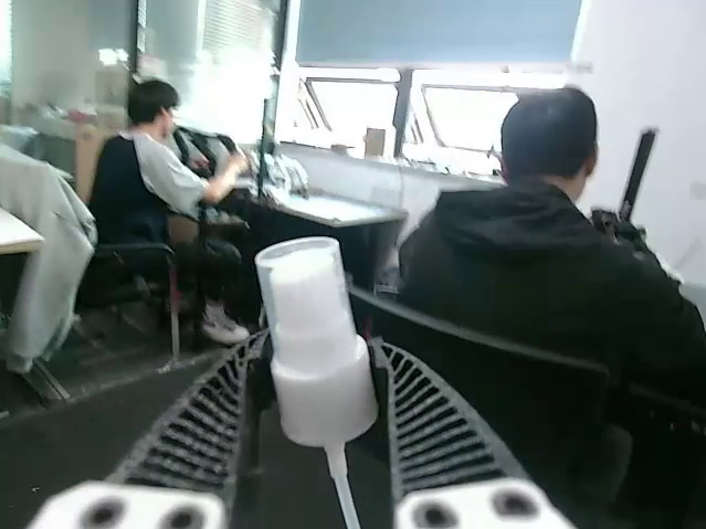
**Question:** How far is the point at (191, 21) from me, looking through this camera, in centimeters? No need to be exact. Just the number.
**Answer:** 288

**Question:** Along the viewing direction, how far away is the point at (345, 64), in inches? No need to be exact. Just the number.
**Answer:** 104

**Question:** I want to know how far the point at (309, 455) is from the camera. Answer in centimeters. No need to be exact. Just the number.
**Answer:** 65

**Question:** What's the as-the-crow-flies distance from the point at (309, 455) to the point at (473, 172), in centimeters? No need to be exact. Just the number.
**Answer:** 185

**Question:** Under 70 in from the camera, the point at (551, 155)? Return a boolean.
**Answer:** true

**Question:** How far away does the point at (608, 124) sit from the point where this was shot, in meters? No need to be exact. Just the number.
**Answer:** 1.79

